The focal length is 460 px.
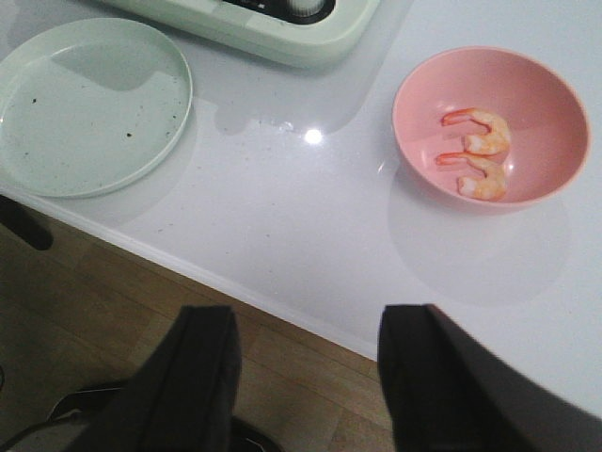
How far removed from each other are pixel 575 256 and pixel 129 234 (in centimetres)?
34.0

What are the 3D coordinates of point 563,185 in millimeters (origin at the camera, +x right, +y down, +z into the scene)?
(172, -19, 303)

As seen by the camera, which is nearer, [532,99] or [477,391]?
[477,391]

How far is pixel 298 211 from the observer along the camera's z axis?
1.217 ft

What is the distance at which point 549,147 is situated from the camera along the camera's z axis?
0.349m

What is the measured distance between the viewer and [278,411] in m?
1.045

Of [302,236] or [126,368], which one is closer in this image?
[302,236]

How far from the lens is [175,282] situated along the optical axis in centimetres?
119.4

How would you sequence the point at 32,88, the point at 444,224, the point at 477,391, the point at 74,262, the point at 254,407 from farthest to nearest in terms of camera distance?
the point at 74,262 > the point at 254,407 > the point at 32,88 > the point at 444,224 > the point at 477,391

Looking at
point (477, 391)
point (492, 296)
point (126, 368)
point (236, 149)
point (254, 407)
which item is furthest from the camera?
point (126, 368)

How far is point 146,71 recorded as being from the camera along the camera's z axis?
42.5cm

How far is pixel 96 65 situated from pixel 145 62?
4.6 cm

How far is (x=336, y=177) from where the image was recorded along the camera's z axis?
38.2cm

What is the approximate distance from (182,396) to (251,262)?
0.902 ft

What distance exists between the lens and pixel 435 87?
1.201 ft

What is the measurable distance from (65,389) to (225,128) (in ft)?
3.220

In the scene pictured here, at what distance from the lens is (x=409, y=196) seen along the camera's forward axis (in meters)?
0.374

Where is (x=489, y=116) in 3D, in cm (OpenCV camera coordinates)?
(15.6, -8.0, 38.0)

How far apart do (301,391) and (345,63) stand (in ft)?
2.730

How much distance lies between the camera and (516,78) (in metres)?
0.360

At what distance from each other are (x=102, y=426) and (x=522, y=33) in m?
0.479

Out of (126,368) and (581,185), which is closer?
(581,185)

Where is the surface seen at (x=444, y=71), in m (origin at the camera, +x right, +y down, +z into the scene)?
(0.113, -0.111, 0.360)
